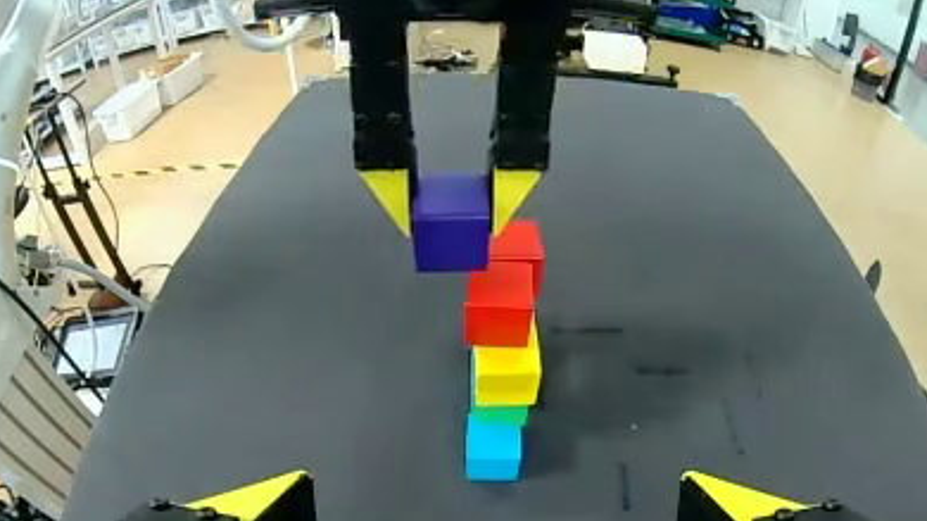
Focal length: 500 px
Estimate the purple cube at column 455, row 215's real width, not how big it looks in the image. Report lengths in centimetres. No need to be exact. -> Somewhere near 3 cm.
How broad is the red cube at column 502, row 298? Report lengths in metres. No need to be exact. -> 0.03 m
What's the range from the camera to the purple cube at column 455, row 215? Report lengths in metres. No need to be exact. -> Close to 0.19 m.
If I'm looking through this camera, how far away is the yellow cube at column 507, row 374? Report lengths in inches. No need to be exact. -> Around 9 in.
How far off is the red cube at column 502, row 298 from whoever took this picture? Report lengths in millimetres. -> Around 226 mm.
